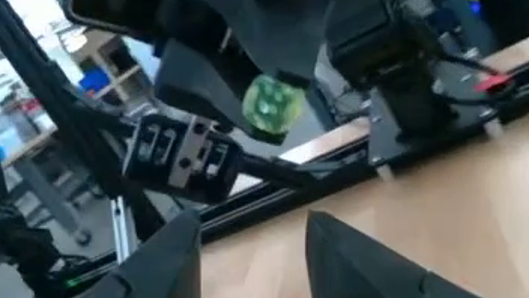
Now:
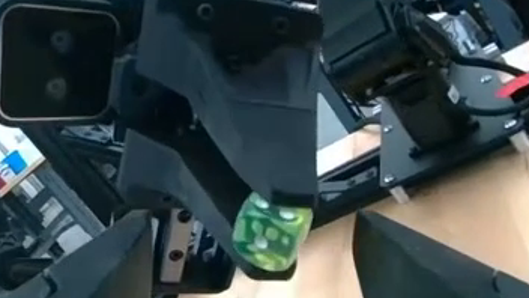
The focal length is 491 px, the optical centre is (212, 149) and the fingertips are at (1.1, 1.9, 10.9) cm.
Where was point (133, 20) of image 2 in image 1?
out of view
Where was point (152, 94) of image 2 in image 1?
[194, 18]
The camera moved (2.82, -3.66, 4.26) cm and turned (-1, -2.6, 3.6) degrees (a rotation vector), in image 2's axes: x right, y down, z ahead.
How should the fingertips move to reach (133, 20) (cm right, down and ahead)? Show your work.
In image 1: out of view, so can't triangulate
Depth by eye: about 17.5 cm
Right of the camera = (x - centre x) * depth / focal length = (133 - 212) * 17.5 / 491 = -2.8 cm
Down from the camera = (y - centre y) * depth / focal length = (20 - 149) * 17.5 / 491 = -4.6 cm
Offset = (right, down, depth) - fingertips = (-2.8, -4.6, 17.5) - (1.1, 1.9, 10.9) = (-3.9, -6.5, 6.6) cm
Is that point where the fingertips would close? no
